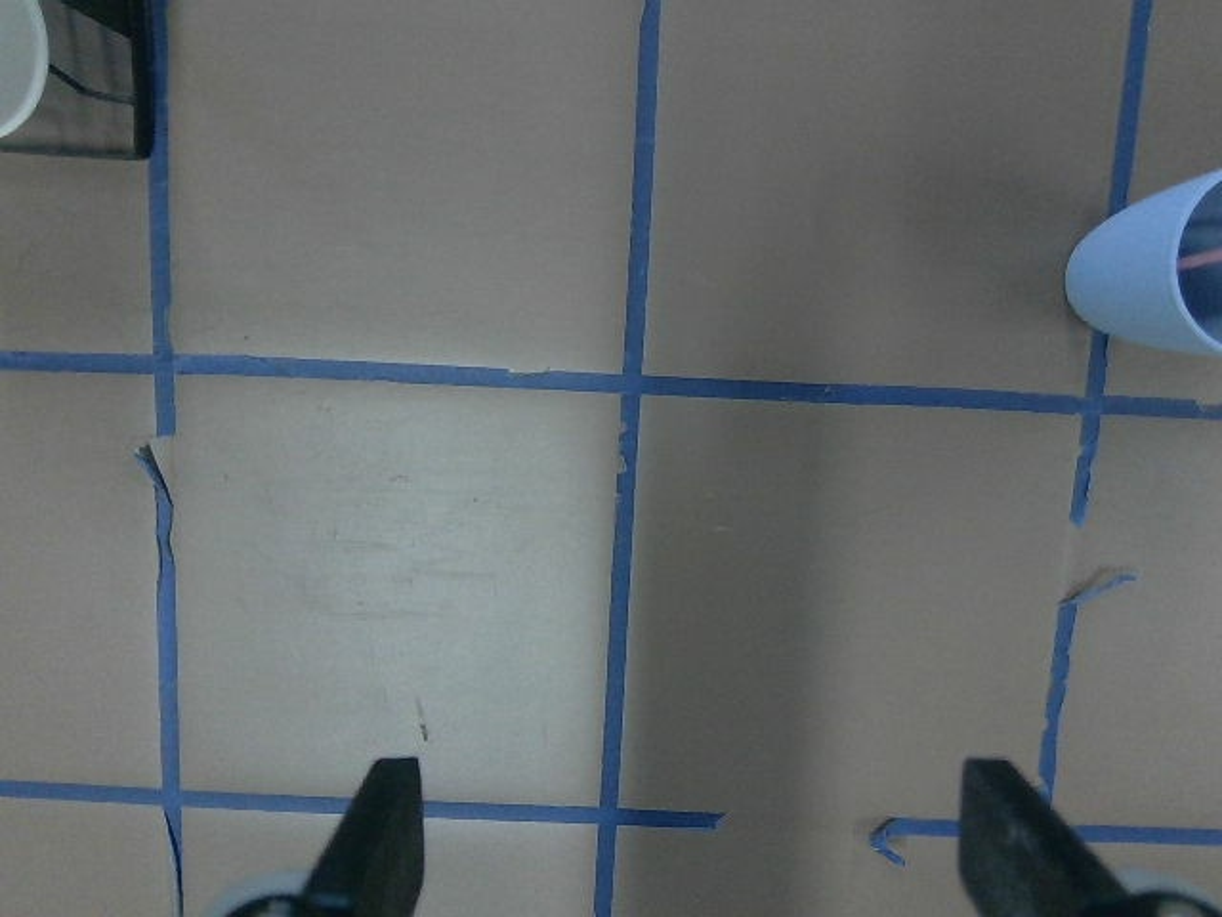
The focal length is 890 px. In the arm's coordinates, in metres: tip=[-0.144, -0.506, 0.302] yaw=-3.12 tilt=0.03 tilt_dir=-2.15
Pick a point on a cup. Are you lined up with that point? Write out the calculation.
Cup: at (1156, 268)
Spot straight below the gripper: (634, 518)
Offset right in the image ≈ 0.211 m
Offset up in the image ≈ 0.112 m
Image right, in the arm's axes = (cos(yaw), sin(yaw)) = (cos(-3.12), sin(-3.12)) = (-1.000, -0.022)
Image up, in the arm's axes = (-sin(yaw), cos(yaw)) = (0.022, -1.000)
Move = offset right * image right + offset up * image up = 0.211 * (-1.000, -0.022) + 0.112 * (0.022, -1.000) = (-0.209, -0.117) m
Target = tip + move = (-0.144, -0.506) + (-0.209, -0.117) = (-0.353, -0.623) m
Length of the move = sqrt((-0.209)^2 + (-0.117)^2) = 0.240 m
Lined up (within 0.02 m)? 0.240 >= 0.02, so no
